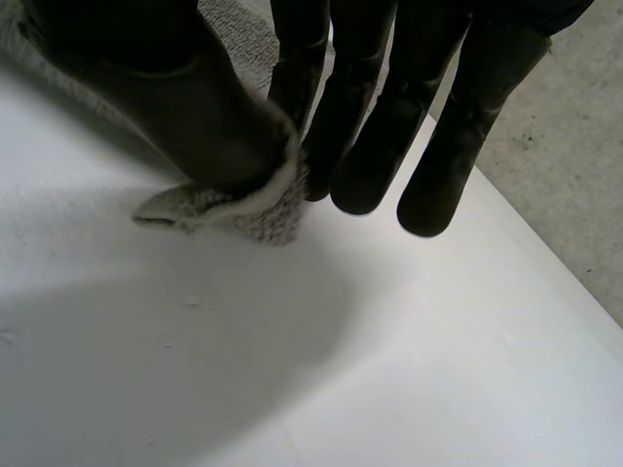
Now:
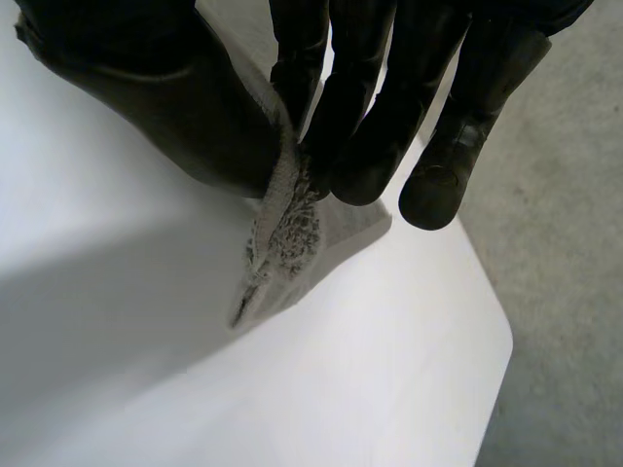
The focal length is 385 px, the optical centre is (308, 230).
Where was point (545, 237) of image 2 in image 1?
out of view
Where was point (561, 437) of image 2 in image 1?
out of view
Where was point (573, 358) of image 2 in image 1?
out of view
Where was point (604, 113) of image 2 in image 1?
out of view
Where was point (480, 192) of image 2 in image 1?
[608, 249]
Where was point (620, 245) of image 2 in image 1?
out of view
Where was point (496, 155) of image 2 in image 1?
[619, 198]
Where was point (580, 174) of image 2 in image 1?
out of view
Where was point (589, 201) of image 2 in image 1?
out of view
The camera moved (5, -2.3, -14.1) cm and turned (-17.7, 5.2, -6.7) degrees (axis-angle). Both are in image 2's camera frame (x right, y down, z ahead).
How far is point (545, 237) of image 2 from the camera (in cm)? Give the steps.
In image 1: out of view, so can't triangulate
Estimated depth ≈ 61.5 cm
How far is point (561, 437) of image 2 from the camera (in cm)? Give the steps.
In image 1: out of view, so can't triangulate
Estimated depth ≈ 67.8 cm
